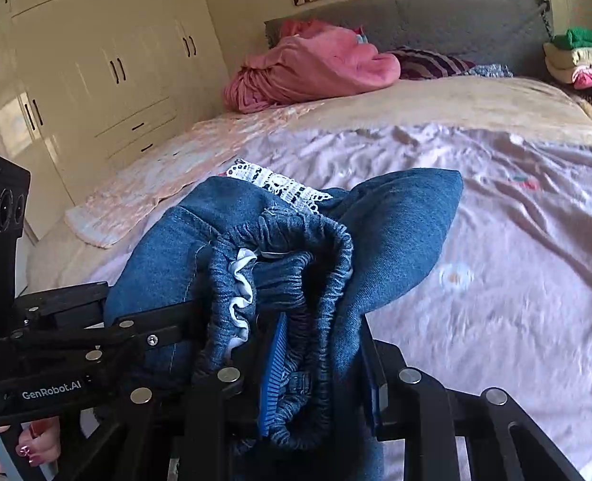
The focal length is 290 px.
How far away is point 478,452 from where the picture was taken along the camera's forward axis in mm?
48

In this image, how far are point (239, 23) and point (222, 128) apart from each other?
6.015 feet

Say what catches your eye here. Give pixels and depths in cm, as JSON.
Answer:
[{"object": "pink blanket", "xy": [311, 69], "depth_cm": 111.1}, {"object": "grey headboard", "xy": [463, 26], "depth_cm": 122.1}]

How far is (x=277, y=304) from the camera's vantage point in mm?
110

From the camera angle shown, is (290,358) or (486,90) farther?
(486,90)

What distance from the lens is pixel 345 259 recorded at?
0.109m

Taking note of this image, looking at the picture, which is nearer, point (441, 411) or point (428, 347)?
point (441, 411)

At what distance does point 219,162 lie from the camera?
0.769m

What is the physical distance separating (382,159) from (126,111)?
7.566ft

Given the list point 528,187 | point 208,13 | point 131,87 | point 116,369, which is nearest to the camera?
point 116,369

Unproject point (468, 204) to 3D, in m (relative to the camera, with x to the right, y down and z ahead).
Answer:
(0.211, -0.045, 0.311)

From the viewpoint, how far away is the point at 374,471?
0.257ft

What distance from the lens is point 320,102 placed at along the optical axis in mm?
1163

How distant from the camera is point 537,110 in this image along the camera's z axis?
1.986ft

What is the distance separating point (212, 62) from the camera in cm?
245.8

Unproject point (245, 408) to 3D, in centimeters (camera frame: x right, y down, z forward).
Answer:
(-1.4, 4.3, 6.6)

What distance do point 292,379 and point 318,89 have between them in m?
1.289

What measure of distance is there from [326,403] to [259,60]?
1.712 m
